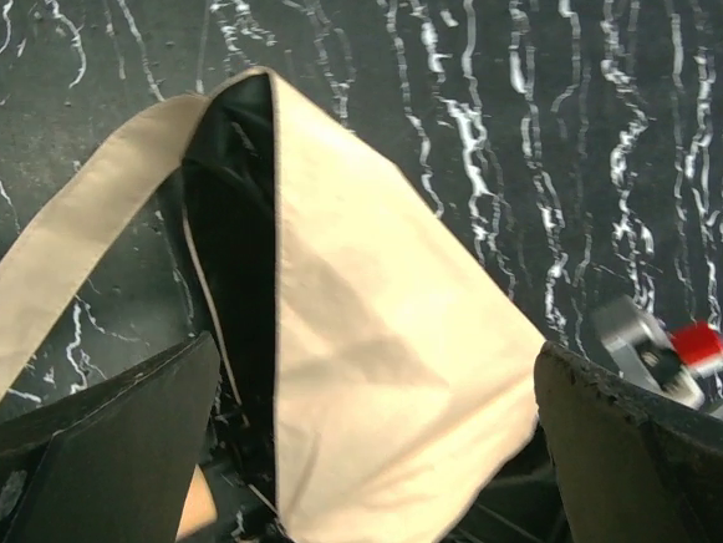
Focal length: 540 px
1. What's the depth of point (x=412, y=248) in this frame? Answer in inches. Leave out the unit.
8.0
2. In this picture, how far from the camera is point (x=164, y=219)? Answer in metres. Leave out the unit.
0.251
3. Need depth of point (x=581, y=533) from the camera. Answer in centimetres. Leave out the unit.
11.0
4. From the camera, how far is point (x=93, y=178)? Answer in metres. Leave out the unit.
0.224
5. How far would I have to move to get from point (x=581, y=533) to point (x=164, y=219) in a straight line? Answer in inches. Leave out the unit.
8.3
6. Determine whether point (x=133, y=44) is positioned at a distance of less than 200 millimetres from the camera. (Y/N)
N
